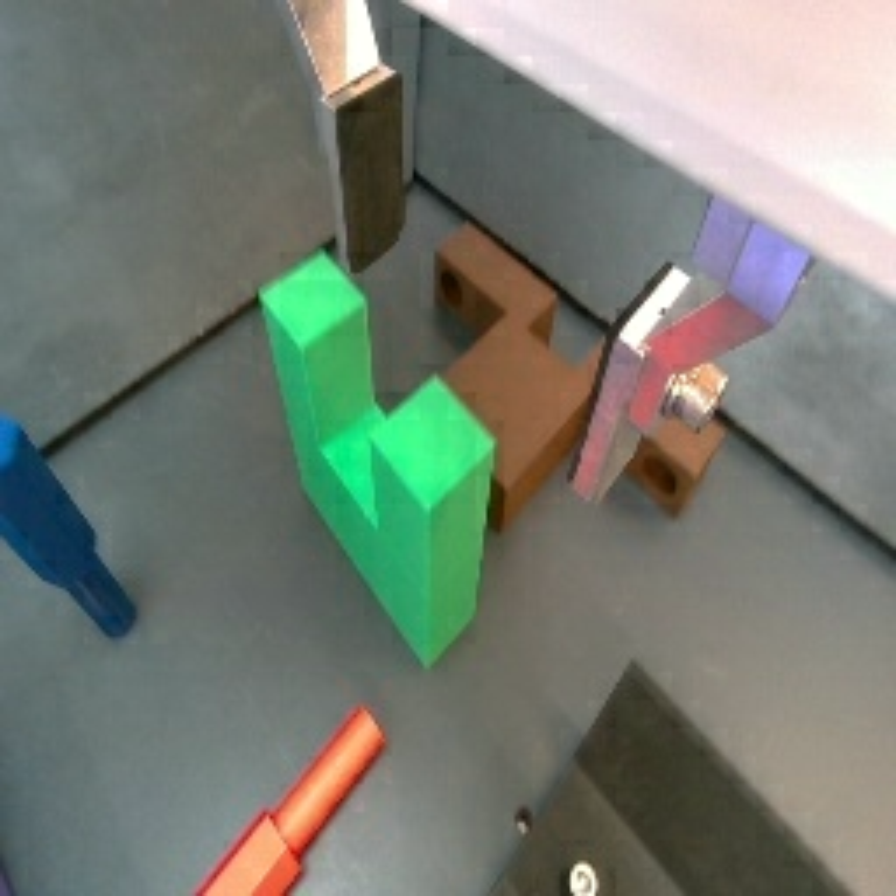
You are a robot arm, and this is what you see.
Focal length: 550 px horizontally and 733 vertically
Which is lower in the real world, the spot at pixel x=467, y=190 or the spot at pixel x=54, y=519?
the spot at pixel x=467, y=190
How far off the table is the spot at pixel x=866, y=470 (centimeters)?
2.1 cm
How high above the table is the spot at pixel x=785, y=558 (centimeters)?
0.0 cm
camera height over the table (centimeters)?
24.1 cm
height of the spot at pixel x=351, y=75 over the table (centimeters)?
18.6 cm
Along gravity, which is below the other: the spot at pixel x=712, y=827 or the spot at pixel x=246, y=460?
the spot at pixel x=246, y=460
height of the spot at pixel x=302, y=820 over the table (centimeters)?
1.8 cm
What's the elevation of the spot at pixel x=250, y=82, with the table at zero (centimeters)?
7.4 cm
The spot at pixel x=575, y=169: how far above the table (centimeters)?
6.1 cm
